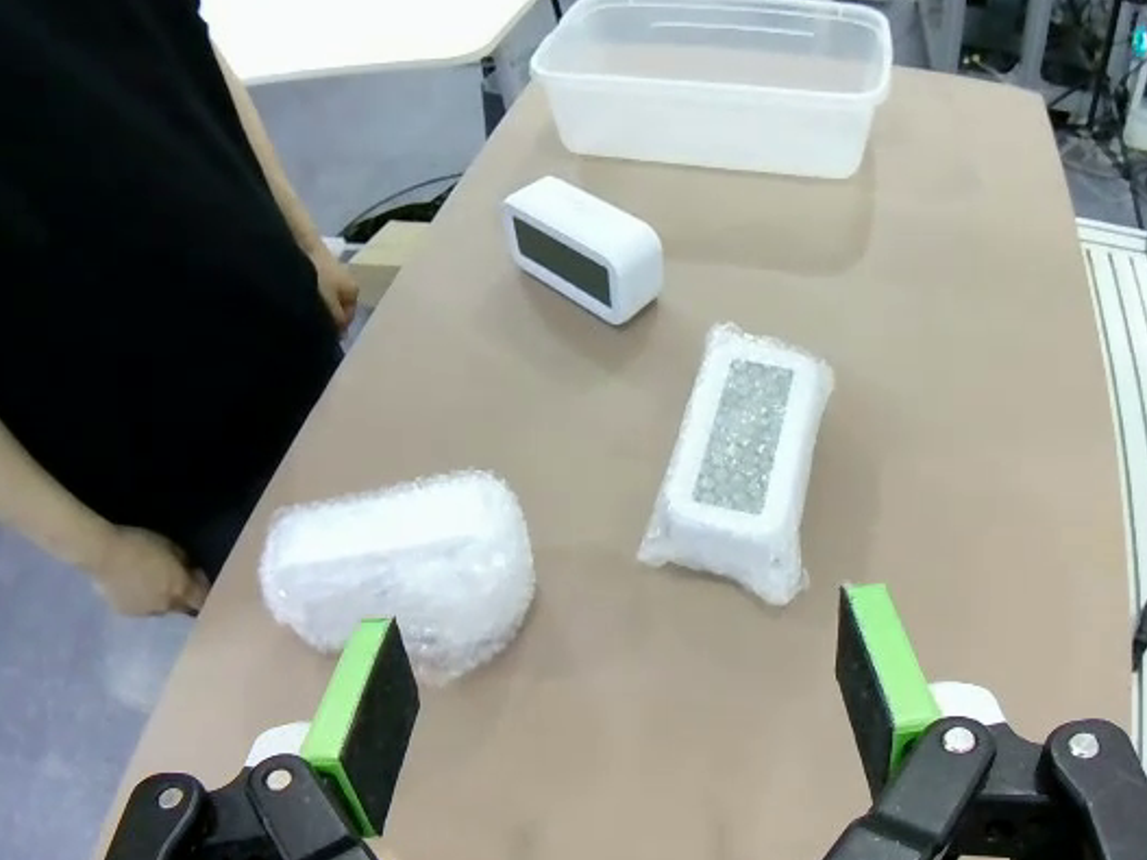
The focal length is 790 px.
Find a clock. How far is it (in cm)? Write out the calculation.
Pixel: (577, 244)
Edge pixels: (508, 200), (658, 292)
Size in pixels = sqrt((658 - 508)**2 + (292 - 200)**2) = 176 px
Real size ~ 13.9 cm
Distance from the camera = focal length * real size / size in pixels = 790 * 13.9 / 176 = 62.4 cm
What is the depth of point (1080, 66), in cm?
210.0
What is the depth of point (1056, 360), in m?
0.544
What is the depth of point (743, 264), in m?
0.638
